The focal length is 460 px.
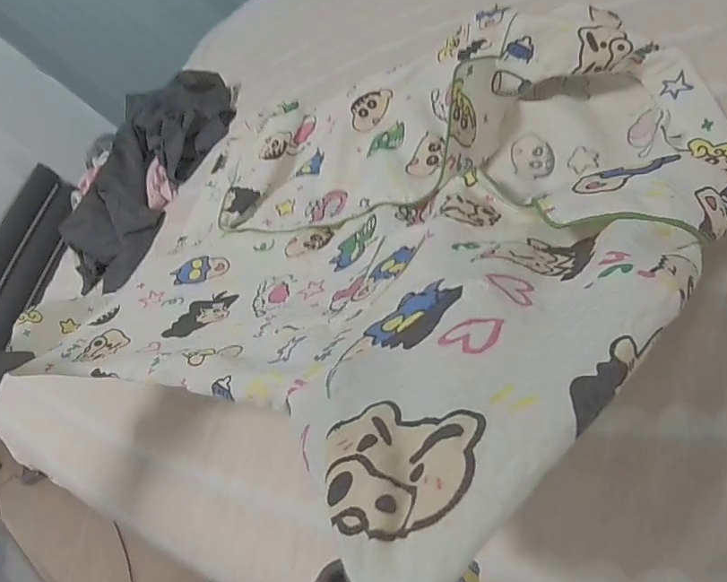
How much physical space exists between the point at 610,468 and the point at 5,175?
3.025 meters

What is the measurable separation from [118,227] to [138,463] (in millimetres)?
445

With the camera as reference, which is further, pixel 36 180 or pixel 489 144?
pixel 36 180

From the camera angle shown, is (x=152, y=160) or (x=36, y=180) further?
(x=36, y=180)

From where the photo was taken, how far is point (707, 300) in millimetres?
207

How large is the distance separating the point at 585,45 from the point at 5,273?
2697mm

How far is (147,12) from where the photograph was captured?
178.6 cm

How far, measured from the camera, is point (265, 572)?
11.08 inches

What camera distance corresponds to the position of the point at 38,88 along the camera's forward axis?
2.145m

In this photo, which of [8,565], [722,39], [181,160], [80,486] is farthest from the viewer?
[181,160]

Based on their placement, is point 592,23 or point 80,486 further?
point 80,486

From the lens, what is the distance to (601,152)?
274mm

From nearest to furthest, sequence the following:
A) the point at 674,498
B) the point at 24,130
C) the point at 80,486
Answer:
the point at 674,498 → the point at 80,486 → the point at 24,130

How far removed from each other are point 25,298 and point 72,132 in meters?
0.980

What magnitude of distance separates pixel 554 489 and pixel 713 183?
0.554 ft

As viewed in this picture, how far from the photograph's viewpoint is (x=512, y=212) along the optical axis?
0.259 m

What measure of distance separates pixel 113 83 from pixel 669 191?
2736 millimetres

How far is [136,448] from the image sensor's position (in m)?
0.440

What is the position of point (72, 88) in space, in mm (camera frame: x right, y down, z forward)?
(-1653, -1176, 2268)

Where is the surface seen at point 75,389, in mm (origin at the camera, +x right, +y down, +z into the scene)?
(-429, 142, 611)

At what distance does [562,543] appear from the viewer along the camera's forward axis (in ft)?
0.633

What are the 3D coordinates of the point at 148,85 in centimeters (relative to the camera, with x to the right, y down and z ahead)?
(-111.7, -108.3, 218.9)

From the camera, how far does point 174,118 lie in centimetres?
76.9
